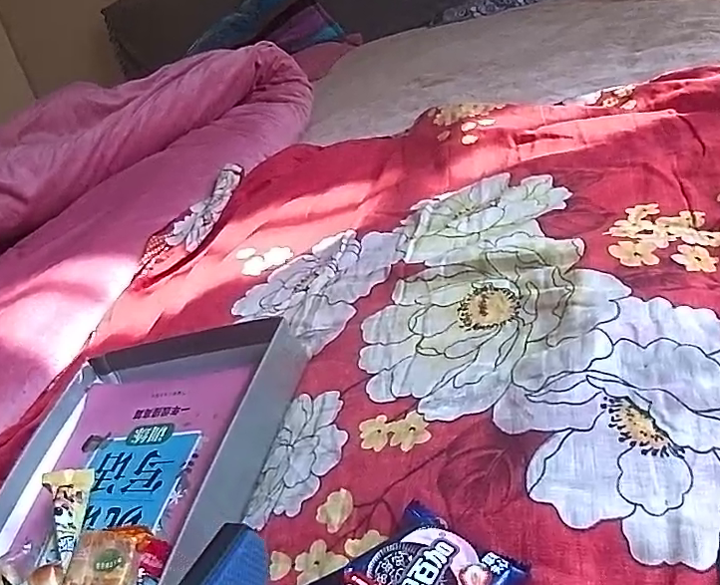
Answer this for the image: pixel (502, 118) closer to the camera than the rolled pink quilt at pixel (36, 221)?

Yes

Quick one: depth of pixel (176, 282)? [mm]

I'd estimate 631 mm.

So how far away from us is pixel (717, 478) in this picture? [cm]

It's roughly 20.5 cm from the lens.

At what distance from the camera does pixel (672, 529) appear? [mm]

The depth is 196 mm.

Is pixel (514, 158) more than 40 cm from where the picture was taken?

Yes

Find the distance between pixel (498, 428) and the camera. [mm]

It's about 269 mm away.

